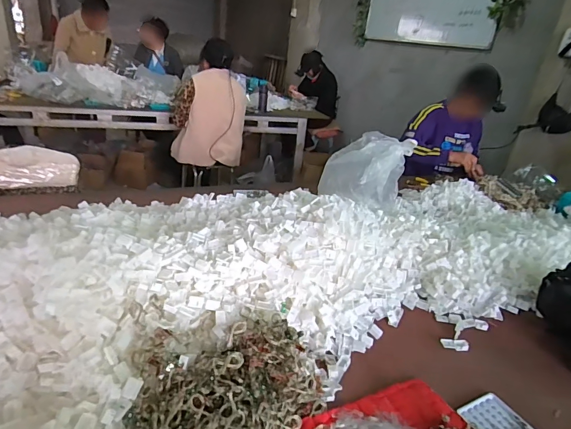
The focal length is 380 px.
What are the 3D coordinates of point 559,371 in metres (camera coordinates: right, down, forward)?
(0.551, 0.315, 0.754)

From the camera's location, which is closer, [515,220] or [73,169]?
[515,220]

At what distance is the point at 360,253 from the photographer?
2.808 ft

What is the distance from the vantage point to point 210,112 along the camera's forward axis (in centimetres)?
233.9

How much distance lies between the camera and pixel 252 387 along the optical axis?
540 mm

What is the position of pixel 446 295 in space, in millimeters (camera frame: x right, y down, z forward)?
(386, 194, 904)

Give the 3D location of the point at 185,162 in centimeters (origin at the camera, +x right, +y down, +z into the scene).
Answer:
(-64.5, -34.0, 247.5)

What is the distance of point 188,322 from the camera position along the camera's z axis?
64.2cm

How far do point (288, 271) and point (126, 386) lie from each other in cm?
35.2

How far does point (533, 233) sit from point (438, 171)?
2.765 feet

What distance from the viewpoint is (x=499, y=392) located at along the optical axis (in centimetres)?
69.8

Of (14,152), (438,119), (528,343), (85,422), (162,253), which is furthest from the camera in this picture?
(438,119)

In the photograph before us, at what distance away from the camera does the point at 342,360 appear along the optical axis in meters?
0.70

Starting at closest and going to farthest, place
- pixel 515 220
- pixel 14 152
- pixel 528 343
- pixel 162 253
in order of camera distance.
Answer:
pixel 162 253
pixel 528 343
pixel 515 220
pixel 14 152

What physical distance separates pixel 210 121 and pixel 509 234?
5.893 feet

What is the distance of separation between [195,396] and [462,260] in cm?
74.0

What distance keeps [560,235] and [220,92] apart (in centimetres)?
188.3

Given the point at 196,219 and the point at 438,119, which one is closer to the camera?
the point at 196,219

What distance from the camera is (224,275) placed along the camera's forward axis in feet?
2.38

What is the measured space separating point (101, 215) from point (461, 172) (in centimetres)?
169.5

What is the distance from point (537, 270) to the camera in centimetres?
99.3

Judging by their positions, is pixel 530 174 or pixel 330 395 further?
pixel 530 174

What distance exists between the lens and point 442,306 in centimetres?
88.5
